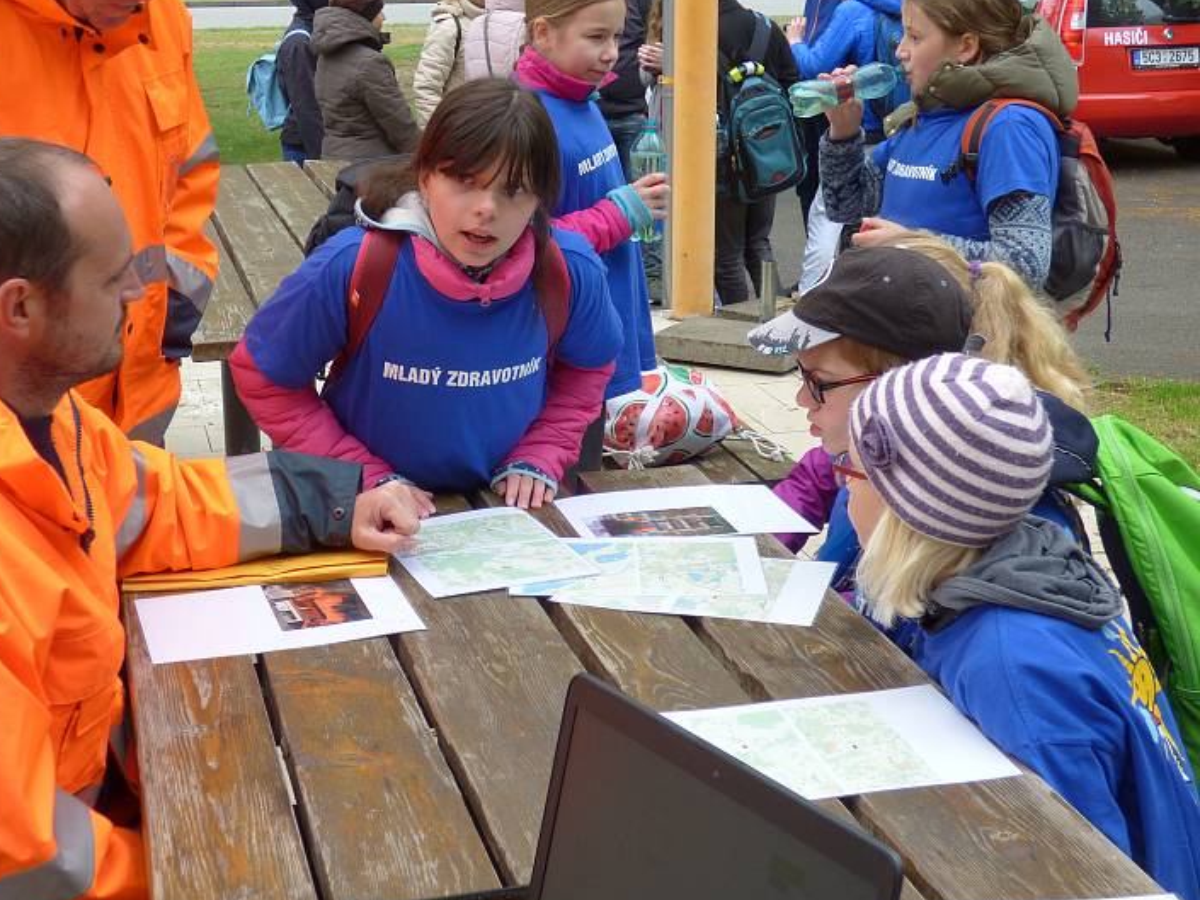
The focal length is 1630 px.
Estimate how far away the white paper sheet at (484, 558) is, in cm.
302.5
